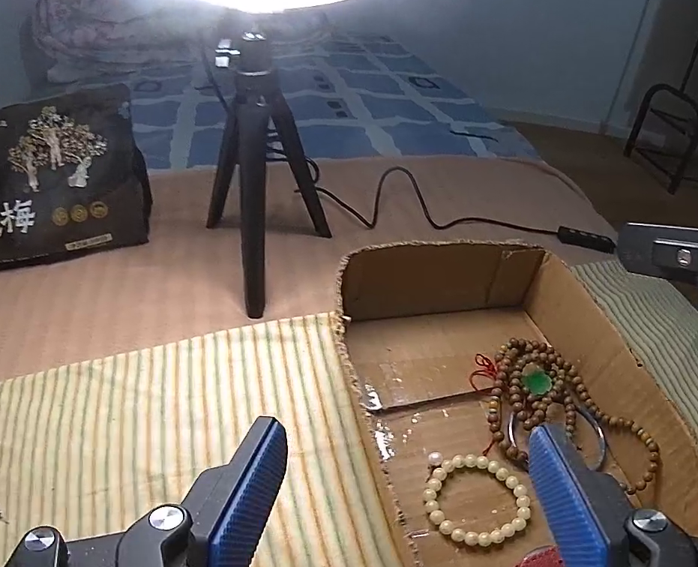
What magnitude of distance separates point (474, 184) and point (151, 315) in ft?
1.29

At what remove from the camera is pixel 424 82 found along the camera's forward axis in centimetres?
95.0

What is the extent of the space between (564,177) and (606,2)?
4.927 feet

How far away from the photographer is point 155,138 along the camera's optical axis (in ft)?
1.98

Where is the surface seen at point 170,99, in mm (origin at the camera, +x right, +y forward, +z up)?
(-323, 736, 327)

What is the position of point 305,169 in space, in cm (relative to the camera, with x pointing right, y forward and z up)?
(-3.7, 37.7, 9.4)

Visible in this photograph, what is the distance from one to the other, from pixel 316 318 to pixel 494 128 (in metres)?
0.57

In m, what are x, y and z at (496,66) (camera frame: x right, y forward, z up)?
(0.555, 1.609, 0.862)

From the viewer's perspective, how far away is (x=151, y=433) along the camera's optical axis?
25.4cm

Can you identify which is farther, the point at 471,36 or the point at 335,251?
the point at 471,36

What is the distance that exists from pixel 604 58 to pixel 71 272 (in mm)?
2063

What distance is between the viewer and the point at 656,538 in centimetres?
5.8

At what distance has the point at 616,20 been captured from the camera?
148.5 centimetres

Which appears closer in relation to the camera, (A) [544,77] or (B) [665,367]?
(B) [665,367]

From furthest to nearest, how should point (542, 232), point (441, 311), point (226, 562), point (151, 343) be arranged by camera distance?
1. point (542, 232)
2. point (441, 311)
3. point (151, 343)
4. point (226, 562)

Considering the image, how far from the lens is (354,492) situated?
0.24 meters

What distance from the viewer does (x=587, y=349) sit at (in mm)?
289

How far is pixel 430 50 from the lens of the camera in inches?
60.32

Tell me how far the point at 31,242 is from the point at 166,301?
0.16 meters

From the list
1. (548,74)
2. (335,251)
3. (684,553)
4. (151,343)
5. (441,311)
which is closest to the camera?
(684,553)

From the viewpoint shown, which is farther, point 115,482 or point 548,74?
point 548,74

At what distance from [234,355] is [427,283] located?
14.5cm

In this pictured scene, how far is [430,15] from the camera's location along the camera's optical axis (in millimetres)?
1438
